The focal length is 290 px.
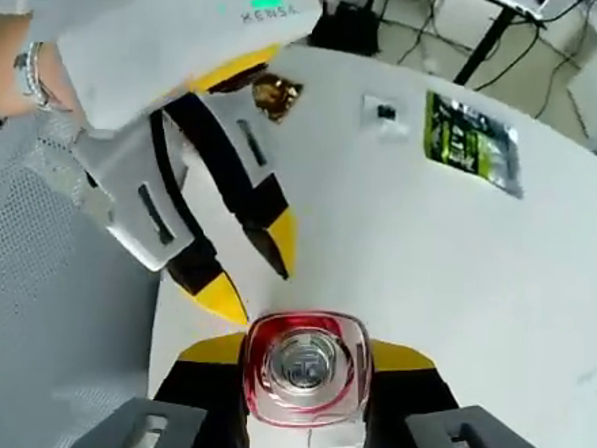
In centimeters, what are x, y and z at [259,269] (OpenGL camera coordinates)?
(-3.4, -4.0, -24.7)

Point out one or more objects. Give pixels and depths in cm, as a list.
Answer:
- bottle (307, 371): 8.0 cm
- green card (474, 140): 30.9 cm

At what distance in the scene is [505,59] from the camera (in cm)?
154.3

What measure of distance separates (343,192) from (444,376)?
0.214 metres

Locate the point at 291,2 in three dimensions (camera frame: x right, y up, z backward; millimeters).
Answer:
(-2, 52, -53)

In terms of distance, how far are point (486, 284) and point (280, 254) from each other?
0.781ft

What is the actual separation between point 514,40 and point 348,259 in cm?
300.7

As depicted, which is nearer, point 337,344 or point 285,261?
point 337,344

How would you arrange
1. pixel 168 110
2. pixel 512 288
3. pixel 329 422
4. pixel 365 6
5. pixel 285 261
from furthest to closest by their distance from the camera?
pixel 365 6
pixel 512 288
pixel 285 261
pixel 168 110
pixel 329 422

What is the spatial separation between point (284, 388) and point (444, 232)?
9.86 inches

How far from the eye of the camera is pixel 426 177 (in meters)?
0.287

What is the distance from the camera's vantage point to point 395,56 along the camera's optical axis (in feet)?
4.327

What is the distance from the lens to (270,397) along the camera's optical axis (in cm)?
7.9

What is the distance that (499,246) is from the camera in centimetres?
27.3

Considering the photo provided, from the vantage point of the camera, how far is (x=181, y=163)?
0.265 metres

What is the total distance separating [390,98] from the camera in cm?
31.6

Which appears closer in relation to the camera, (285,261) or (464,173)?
(285,261)

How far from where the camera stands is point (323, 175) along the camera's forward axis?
0.277 meters
